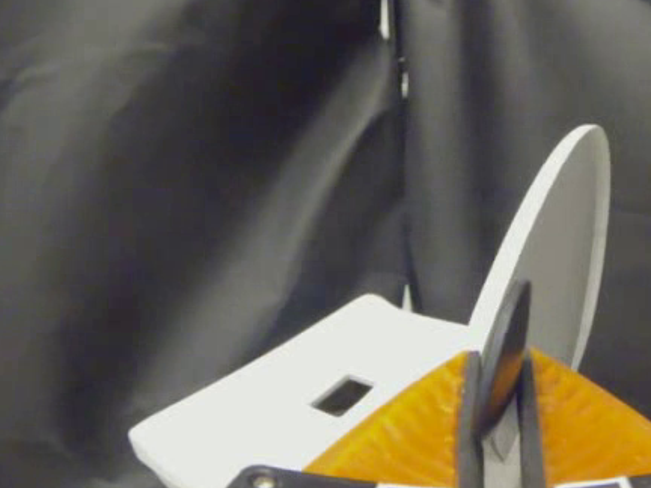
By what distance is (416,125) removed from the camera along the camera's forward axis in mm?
570

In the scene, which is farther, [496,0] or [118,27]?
[496,0]

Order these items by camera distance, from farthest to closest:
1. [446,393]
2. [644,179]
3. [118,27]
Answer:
1. [644,179]
2. [118,27]
3. [446,393]

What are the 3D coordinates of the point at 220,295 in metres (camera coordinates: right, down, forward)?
(-0.092, 0.053, 0.409)

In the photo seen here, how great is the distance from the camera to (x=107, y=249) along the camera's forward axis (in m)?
0.359

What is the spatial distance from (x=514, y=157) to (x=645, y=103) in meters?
0.174

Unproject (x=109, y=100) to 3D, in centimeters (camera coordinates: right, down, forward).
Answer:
(-18.7, -11.4, 35.4)

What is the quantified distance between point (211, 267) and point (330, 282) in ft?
0.393

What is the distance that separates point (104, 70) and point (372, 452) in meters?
0.379

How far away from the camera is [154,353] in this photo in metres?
0.393

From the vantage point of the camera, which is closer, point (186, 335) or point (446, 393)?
point (446, 393)

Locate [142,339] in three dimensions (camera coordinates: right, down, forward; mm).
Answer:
(-164, 100, 388)

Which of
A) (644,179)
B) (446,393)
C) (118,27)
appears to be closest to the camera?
(446,393)

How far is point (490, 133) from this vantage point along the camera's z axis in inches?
21.58

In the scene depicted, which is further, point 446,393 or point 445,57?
point 445,57

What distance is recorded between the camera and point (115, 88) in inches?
14.03

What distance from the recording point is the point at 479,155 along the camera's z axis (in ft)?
1.835

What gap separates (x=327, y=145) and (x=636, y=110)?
0.346 meters

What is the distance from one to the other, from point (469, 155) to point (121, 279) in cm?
42.6

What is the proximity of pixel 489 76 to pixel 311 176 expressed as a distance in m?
0.279

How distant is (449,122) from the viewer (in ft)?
1.840

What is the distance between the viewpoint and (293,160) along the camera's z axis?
44.6cm

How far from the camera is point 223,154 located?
413 millimetres
